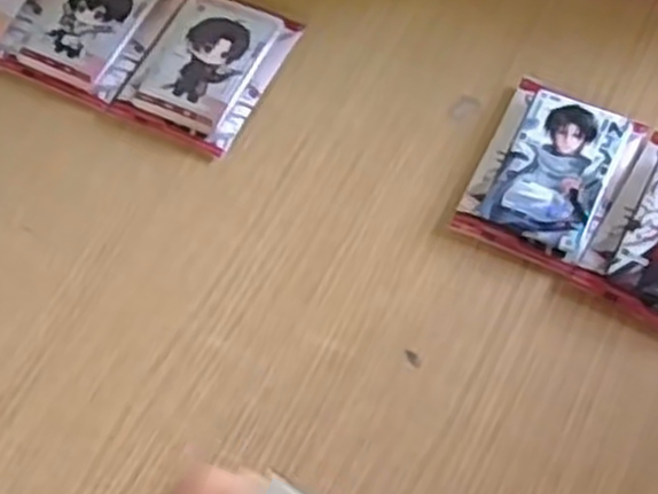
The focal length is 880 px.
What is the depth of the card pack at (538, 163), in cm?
45.6
